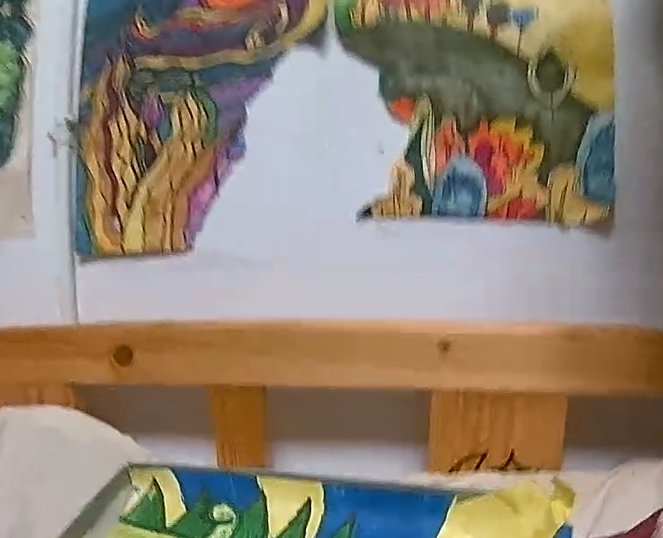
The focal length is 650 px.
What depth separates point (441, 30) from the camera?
0.584 m

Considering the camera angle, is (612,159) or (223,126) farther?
(223,126)

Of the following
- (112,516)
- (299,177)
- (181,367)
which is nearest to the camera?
(112,516)

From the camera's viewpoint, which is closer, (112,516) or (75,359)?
(112,516)

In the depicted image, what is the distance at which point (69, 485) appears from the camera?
0.503 m

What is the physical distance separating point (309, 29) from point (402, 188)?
17.8 cm

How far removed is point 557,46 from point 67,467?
0.580 meters

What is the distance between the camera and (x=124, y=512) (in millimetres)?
496

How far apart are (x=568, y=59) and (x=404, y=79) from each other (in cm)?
15.5

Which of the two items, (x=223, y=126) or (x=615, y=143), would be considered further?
(x=223, y=126)

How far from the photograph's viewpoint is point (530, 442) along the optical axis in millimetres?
526

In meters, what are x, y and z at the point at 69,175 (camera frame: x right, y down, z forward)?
(-0.266, -0.106, 0.640)

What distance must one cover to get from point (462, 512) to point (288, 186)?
33.4 cm

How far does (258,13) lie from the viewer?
0.609 metres

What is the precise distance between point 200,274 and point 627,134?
42.7 cm

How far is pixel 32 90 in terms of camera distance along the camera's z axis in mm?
642

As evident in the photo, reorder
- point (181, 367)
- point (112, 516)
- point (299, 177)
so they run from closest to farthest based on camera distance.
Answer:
1. point (112, 516)
2. point (181, 367)
3. point (299, 177)

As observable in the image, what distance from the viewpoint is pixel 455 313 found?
599 mm

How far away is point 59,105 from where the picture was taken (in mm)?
638

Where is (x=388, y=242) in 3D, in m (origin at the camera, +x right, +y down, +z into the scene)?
(0.052, -0.025, 0.605)

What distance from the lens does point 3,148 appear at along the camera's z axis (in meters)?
0.649

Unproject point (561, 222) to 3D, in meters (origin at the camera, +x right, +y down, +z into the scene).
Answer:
(0.209, -0.049, 0.582)

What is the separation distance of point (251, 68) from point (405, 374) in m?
0.323
